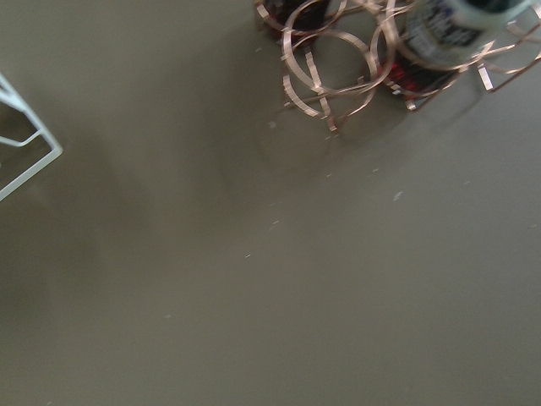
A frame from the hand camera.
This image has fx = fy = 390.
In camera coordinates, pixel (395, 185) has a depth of 41.2 centimetres.
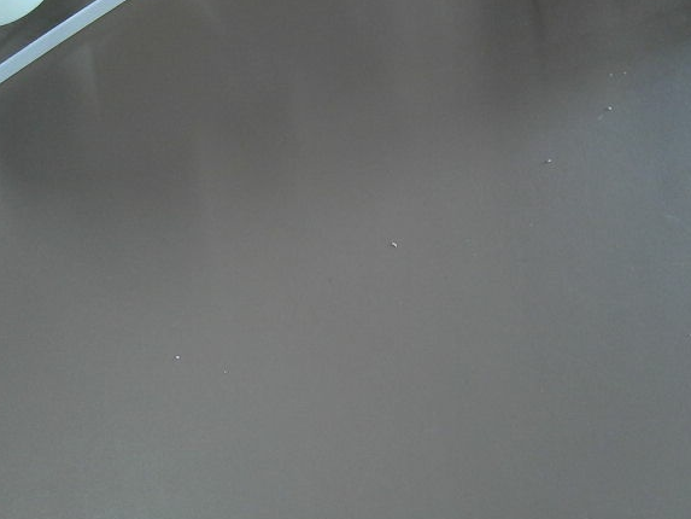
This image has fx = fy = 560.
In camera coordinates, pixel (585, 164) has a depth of 33.2 centimetres.
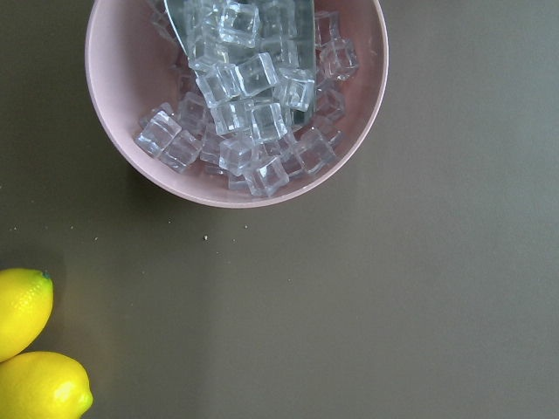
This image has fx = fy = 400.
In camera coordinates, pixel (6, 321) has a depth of 31.1 centimetres.
